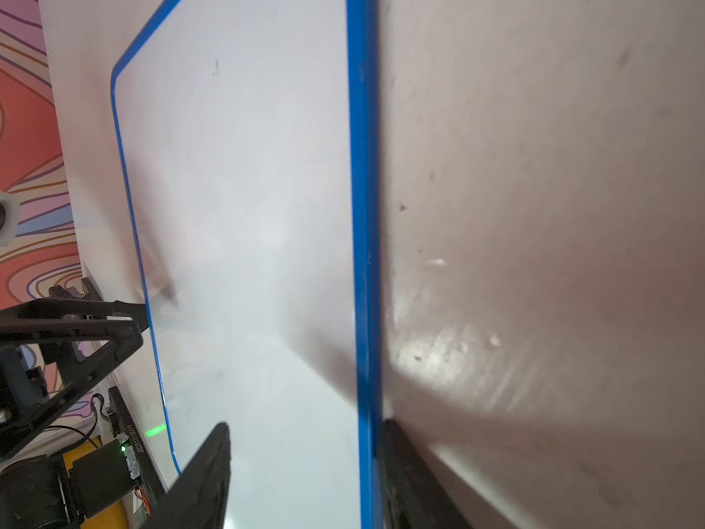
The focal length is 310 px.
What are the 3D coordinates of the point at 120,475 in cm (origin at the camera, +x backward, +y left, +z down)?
(-35.3, 29.3, 24.9)

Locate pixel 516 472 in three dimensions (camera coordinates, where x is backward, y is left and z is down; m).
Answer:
(-0.083, -0.039, 0.048)

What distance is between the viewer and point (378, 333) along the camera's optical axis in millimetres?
101

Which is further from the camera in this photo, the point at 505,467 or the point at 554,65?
the point at 505,467

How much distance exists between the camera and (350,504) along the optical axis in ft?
0.41

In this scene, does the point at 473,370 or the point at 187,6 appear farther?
the point at 187,6

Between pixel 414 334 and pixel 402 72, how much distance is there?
65mm

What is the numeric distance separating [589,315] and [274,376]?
11.7 centimetres

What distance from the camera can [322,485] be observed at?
13.5 centimetres

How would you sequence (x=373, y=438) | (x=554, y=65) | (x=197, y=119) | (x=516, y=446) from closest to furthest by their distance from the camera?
(x=554, y=65) → (x=516, y=446) → (x=373, y=438) → (x=197, y=119)

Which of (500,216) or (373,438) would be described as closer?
(500,216)

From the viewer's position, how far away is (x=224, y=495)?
8.4cm

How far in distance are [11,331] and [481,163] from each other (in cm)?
23.5

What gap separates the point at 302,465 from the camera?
0.14 meters

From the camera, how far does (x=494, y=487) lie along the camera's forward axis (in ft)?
0.29

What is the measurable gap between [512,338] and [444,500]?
3.6 centimetres

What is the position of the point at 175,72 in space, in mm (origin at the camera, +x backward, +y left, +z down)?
(-142, 88, -89)

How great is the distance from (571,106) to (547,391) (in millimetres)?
54

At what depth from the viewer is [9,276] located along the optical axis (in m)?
0.41

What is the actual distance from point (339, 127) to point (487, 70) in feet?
0.13

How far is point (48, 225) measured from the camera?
428mm

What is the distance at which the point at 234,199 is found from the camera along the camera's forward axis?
0.429 feet

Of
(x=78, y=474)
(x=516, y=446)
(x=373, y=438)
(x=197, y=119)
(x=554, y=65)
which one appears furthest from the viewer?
(x=78, y=474)
